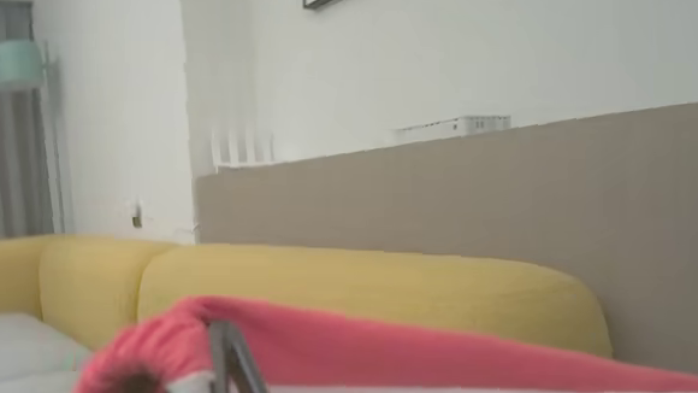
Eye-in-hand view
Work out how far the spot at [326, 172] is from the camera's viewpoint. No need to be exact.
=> Somewhere near 58 inches.
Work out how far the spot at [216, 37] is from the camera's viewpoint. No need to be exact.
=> Somewhere near 82 inches.
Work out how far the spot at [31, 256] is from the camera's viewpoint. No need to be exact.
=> Somewhere near 99 inches.
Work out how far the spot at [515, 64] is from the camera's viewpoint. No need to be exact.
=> Somewhere near 57 inches.
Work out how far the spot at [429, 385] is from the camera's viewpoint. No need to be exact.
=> Somewhere near 5 inches.
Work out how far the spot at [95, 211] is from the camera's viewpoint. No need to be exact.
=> Somewhere near 110 inches.
